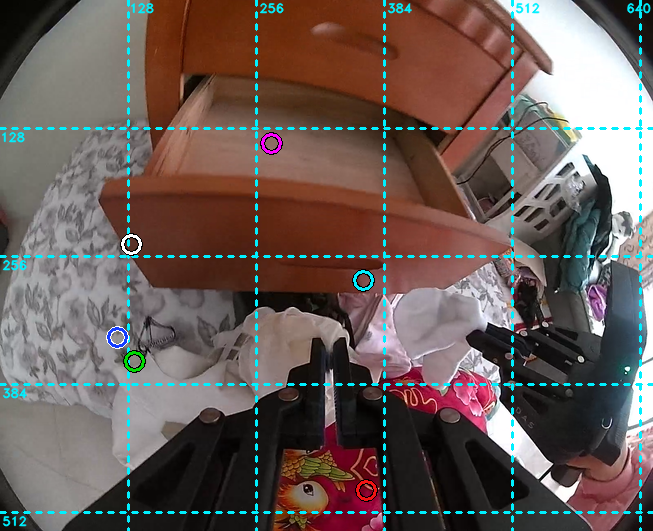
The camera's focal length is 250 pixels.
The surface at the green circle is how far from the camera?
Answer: 8.7 in.
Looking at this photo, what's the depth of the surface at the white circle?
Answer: 5.9 in.
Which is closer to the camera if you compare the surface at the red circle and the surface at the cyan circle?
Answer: The surface at the red circle.
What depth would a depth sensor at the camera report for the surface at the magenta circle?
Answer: 11.3 in.
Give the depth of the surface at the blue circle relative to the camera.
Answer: 10.7 in.
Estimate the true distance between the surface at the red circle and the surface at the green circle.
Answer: 11.1 in.
